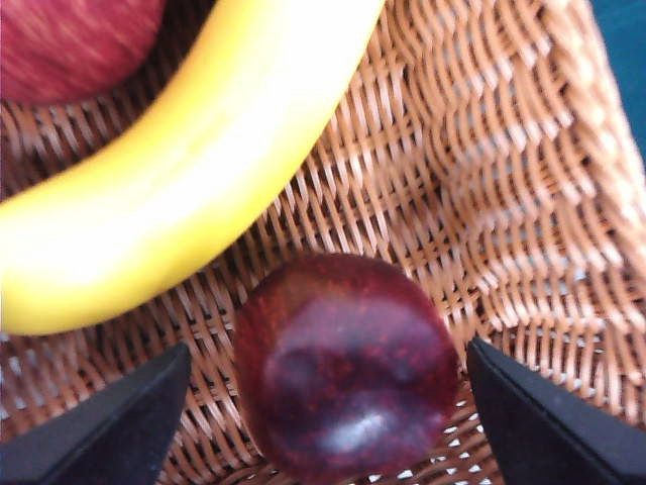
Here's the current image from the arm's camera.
Input: Does the direction the gripper faces take it within 3 centimetres of the woven wicker basket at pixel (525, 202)? Return a boolean.
Output: false
Input: How long is a straight line from the fingertips to the glossy round plum? Report lengths in centimeters. Number only.
Output: 1.9
Input: What's the distance from my viewpoint to the woven wicker basket? Report lengths in centimeters. Number only.
Output: 14.2
